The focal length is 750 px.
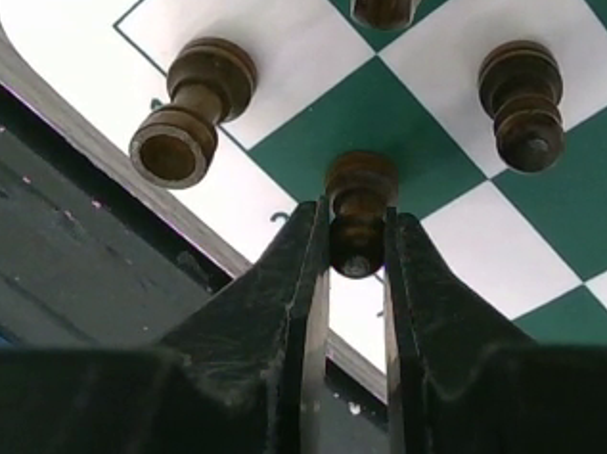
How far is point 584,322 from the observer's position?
0.580 ft

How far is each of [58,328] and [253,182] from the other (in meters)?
0.076

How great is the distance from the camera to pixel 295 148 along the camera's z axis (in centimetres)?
15.9

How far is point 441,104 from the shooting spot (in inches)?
5.76

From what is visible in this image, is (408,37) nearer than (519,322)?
Yes

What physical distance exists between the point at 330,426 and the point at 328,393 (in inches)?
0.54

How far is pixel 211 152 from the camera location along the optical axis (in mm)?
129

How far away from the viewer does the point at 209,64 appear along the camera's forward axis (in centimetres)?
14.0

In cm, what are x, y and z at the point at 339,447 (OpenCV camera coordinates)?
(1.1, 6.2, 22.3)

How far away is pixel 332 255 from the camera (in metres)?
0.139

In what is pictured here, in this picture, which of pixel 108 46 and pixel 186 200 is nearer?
pixel 108 46

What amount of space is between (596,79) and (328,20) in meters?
0.053

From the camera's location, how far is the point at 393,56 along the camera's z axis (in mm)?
141

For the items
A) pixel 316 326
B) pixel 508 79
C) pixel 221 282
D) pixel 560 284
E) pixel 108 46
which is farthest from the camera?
pixel 221 282

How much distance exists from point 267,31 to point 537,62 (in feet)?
0.169

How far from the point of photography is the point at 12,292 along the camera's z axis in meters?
0.202

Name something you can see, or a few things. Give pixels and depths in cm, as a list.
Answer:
- rook (192,113): 12.8 cm
- dark pawn (362,182): 15.2 cm
- board (64,2): 14.6 cm

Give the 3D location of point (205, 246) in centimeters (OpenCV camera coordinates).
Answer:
(-2.3, 0.4, 18.2)
